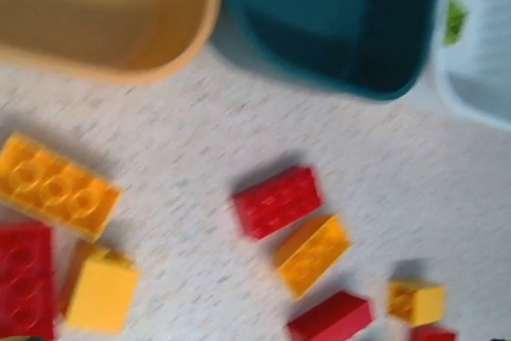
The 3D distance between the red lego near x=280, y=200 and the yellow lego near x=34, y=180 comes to 16 centimetres.
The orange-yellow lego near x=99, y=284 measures 4 centimetres across.
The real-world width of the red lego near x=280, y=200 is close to 3 centimetres.
